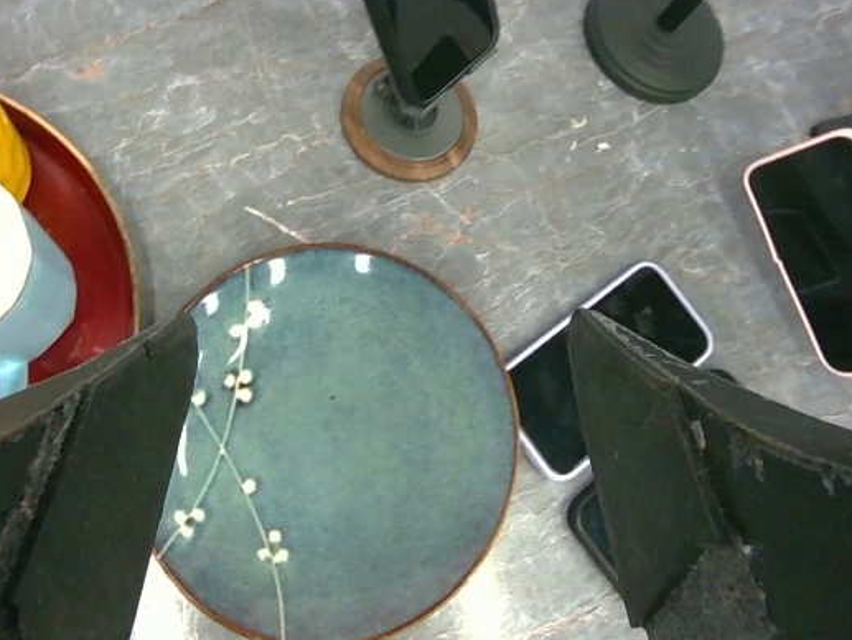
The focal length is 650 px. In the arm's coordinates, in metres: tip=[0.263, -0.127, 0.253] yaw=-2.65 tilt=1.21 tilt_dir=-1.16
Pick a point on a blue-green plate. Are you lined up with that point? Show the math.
Blue-green plate: pixel (348, 393)
Going straight down, the gripper lands at: (311, 408)
Offset right in the image ≈ 0.020 m
Offset up in the image ≈ 0.008 m
Image right, in the arm's axes = (cos(yaw), sin(yaw)) = (cos(-2.65), sin(-2.65)) = (-0.882, -0.472)
Image up, in the arm's axes = (-sin(yaw), cos(yaw)) = (0.472, -0.882)
Move = offset right × image right + offset up × image up = 0.020 × (-0.882, -0.472) + 0.008 × (0.472, -0.882) = (-0.014, -0.016) m
Goal = tip + move = (0.263, -0.127) + (-0.014, -0.016) = (0.249, -0.143) m
Distance to move = √((-0.014)² + (-0.016)²) = 0.021 m
Lined up (within 0.02 m)? 0.021 ≥ 0.02, so no
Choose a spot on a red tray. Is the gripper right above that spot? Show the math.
Red tray: pixel (84, 228)
Going straight down, the gripper lands at: (311, 408)
Offset right in the image ≈ -0.135 m
Offset up in the image ≈ 0.100 m
Image right, in the arm's axes = (cos(yaw), sin(yaw)) = (cos(-2.65), sin(-2.65)) = (-0.882, -0.472)
Image up, in the arm's axes = (-sin(yaw), cos(yaw)) = (0.472, -0.882)
Move = offset right × image right + offset up × image up = -0.135 × (-0.882, -0.472) + 0.100 × (0.472, -0.882) = (0.166, -0.024) m
Goal = tip + move = (0.263, -0.127) + (0.166, -0.024) = (0.429, -0.151) m
Distance to move = √(0.166² + (-0.024)²) = 0.168 m
Lined up (within 0.02 m)? 0.168 ≥ 0.02, so no
